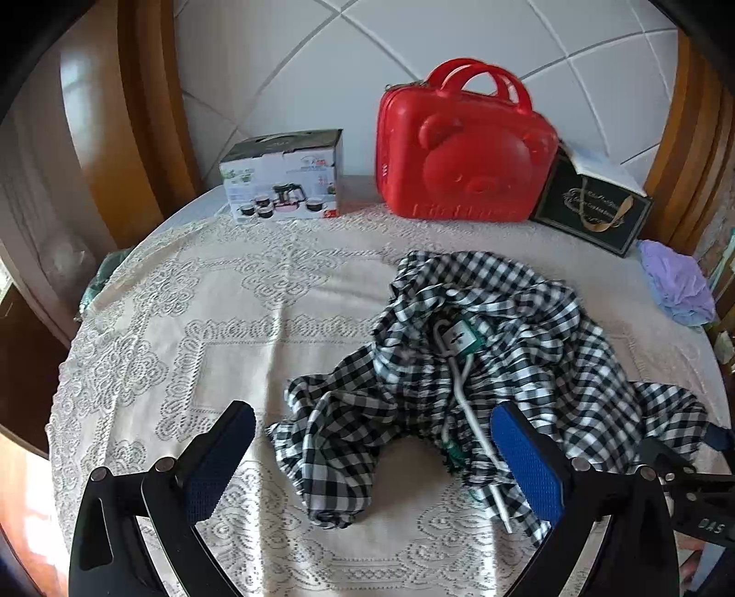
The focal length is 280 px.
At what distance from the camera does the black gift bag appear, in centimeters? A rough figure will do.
Around 37cm.
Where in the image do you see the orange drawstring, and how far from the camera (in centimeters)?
This image doesn't seem to have an orange drawstring in it.
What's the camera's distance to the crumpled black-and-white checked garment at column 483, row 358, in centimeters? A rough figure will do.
Somewhere near 24cm.
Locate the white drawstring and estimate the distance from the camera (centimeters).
column 476, row 425, 19cm
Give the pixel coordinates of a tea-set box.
column 285, row 183
